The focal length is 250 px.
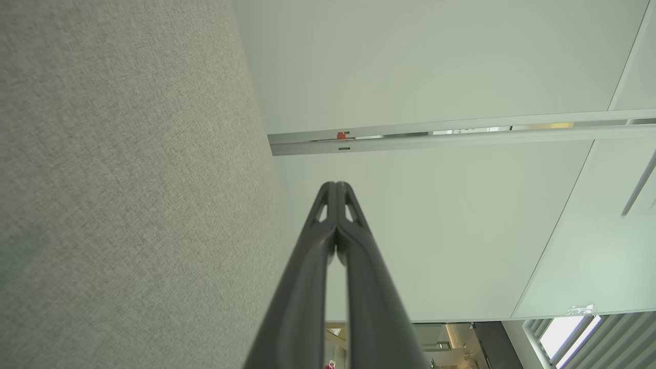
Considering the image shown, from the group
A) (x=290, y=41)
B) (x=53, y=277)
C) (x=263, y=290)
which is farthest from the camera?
(x=290, y=41)

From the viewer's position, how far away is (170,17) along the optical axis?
0.672 feet

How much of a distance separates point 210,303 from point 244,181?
142mm

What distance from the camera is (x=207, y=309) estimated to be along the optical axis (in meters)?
0.231

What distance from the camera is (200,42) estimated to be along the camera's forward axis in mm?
244

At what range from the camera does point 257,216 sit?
1.142 ft

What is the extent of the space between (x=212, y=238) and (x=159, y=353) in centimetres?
9.7

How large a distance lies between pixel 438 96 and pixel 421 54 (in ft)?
0.398

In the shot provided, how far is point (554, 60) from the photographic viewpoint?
1.956 feet

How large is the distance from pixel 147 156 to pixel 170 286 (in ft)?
0.331

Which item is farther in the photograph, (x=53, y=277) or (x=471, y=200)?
(x=471, y=200)

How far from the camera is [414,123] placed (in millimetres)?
711

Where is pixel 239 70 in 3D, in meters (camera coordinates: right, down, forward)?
(-0.117, -0.140, 0.330)

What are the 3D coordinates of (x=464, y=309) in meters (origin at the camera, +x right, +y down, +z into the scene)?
(0.624, 0.613, 1.112)

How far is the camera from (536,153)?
2.337 feet

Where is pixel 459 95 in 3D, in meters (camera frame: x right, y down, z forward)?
(0.353, -0.215, 0.662)

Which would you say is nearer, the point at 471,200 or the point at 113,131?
the point at 113,131

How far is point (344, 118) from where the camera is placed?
720 mm

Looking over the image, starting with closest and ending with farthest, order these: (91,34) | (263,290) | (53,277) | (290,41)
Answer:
(53,277)
(91,34)
(263,290)
(290,41)

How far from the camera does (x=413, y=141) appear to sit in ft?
2.428

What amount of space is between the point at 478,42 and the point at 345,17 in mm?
329

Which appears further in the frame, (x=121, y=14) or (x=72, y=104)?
(x=121, y=14)

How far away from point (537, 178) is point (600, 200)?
236 mm
